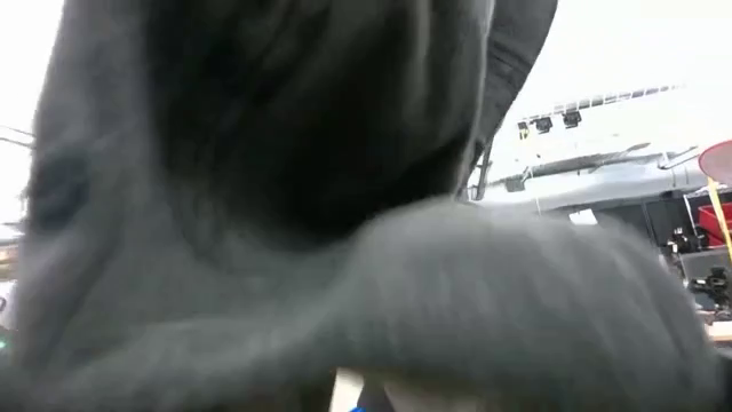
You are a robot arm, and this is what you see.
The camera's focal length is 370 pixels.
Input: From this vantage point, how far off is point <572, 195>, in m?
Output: 3.8 meters
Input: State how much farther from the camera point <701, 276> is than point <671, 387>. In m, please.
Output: 2.5 meters
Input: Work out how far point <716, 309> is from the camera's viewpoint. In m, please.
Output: 2.1 meters
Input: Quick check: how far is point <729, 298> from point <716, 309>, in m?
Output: 0.2 meters
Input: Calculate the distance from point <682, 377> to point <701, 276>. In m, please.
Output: 3.4 meters
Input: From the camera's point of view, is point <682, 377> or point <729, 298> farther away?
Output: Point <729, 298>
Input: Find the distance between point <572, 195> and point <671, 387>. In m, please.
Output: 4.2 meters
